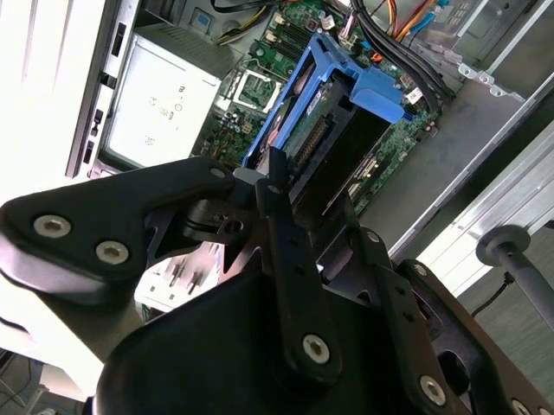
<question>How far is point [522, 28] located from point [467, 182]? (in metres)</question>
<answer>0.130 metres</answer>
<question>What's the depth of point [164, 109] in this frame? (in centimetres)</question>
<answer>31.0 centimetres</answer>
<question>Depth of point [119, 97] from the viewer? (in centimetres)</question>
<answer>30.6 centimetres</answer>
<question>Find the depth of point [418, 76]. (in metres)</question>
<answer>0.350 metres</answer>
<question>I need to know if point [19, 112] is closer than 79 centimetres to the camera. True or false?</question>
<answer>True</answer>
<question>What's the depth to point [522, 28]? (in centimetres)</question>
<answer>26.7 centimetres</answer>
